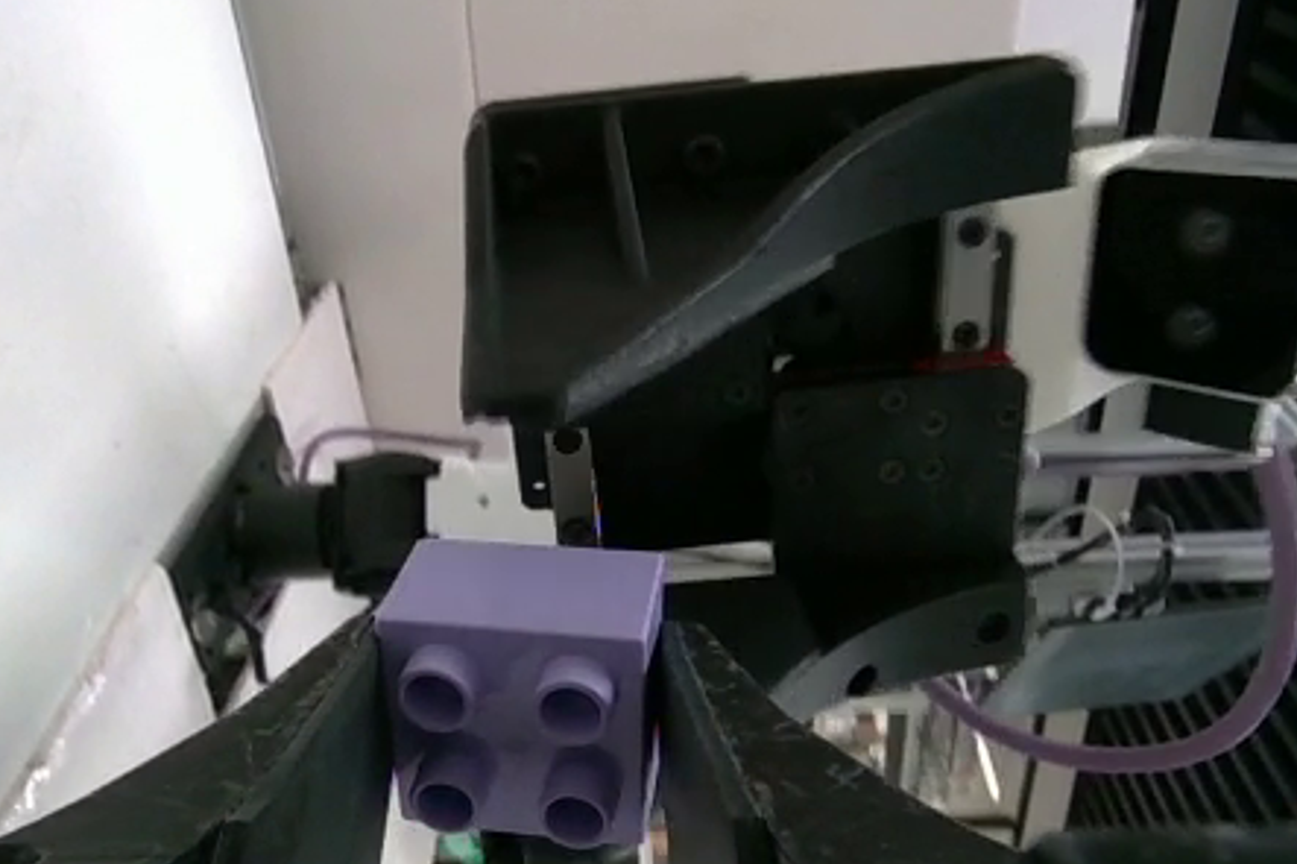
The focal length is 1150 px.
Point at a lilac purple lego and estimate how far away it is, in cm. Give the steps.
Position in the image: (513, 648)
Edges: (506, 829), (523, 545)
Size in pixels = √((523 - 506)² + (829 - 545)²) = 285 px
Actual size ≈ 3.5 cm
Distance from the camera = focal length × actual size / size in pixels = 1150 × 3.5 / 285 = 14.1 cm
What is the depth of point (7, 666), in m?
0.48
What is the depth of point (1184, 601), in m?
0.95
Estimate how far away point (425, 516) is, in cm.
67.2
